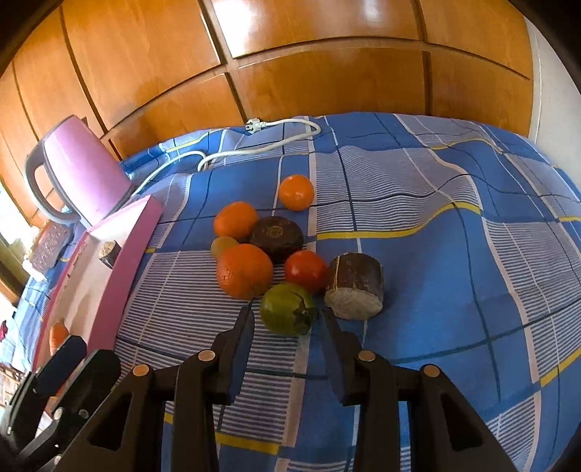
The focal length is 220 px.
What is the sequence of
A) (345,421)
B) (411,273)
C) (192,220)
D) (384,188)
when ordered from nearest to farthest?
(345,421), (411,273), (384,188), (192,220)

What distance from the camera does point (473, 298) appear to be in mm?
111

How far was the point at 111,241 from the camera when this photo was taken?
0.733ft

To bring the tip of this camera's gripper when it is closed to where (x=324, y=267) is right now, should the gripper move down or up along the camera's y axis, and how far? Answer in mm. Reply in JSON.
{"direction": "up", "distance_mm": 27}

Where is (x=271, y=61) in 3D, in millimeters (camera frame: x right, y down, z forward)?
(-28, -362, 306)

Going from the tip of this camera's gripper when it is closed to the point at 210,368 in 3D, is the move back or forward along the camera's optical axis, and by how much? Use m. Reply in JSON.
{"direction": "back", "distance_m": 0.060}

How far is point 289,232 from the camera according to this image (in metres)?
0.172

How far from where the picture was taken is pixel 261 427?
98 mm

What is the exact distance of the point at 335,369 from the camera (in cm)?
7.9

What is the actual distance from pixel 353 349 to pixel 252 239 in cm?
11.9

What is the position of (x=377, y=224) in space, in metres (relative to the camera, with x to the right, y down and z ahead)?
(0.079, -0.024, 0.181)

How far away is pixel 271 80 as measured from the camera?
0.339m

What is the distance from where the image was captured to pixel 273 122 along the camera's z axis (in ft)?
1.225

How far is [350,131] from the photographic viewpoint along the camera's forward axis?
0.990ft

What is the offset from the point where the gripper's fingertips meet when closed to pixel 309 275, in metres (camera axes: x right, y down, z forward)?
(0.014, -0.022, 0.012)

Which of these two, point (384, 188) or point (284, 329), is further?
point (384, 188)

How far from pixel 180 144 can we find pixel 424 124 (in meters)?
0.505

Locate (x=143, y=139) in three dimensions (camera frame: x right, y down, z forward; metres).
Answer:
(-0.361, -0.287, 0.429)

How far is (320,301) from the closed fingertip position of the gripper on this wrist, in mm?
27

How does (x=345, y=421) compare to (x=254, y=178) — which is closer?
(x=345, y=421)

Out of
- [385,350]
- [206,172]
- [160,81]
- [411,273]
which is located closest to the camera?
[385,350]

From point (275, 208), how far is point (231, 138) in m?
0.248

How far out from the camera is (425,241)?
5.95 inches

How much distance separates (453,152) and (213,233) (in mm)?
334

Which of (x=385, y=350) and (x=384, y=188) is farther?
(x=384, y=188)

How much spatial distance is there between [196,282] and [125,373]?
0.109 metres

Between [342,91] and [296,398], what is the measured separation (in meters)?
0.474
